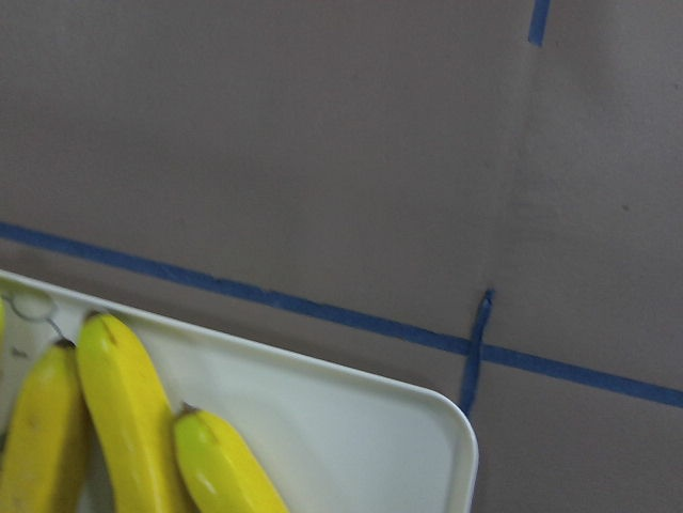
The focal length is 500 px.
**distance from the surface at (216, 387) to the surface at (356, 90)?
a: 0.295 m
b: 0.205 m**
b

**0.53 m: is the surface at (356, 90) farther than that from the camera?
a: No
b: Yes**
a

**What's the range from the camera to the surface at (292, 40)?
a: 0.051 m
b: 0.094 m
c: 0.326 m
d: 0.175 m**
c

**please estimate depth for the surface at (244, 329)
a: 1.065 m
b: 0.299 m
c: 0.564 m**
b

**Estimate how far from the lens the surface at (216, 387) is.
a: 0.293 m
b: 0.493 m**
a

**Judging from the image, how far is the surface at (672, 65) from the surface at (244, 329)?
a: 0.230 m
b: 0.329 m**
b

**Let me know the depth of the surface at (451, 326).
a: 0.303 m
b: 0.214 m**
a

